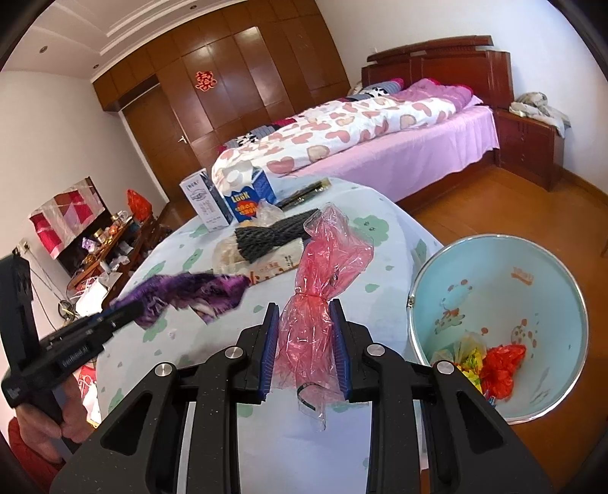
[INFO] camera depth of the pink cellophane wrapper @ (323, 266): 13 cm
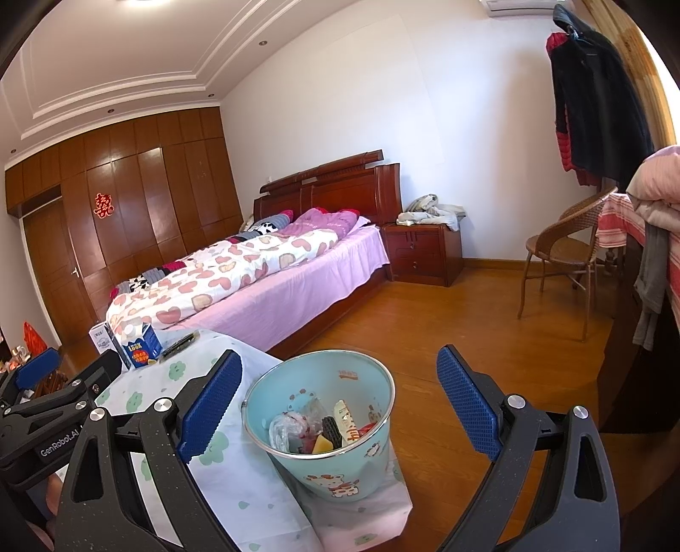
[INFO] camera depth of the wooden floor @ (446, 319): 146 cm
